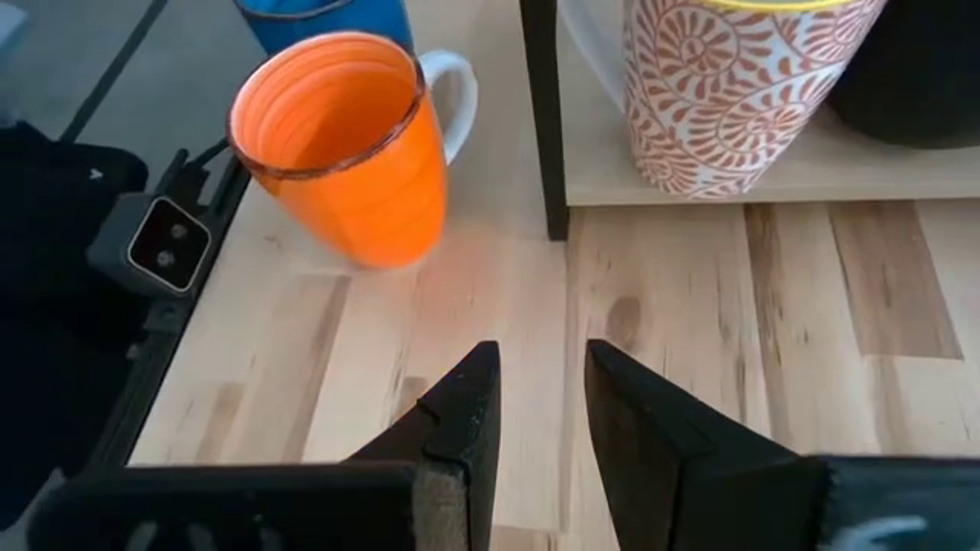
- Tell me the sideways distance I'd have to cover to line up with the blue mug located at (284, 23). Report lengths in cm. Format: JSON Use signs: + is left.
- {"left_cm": 12}
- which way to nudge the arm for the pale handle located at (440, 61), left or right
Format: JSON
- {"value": "left"}
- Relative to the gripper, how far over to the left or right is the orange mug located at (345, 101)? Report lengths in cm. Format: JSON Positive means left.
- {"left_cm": 9}
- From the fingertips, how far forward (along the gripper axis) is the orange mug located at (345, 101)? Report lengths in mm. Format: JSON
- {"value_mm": 177}
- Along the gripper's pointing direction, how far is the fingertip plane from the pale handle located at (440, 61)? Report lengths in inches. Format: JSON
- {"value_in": 7}
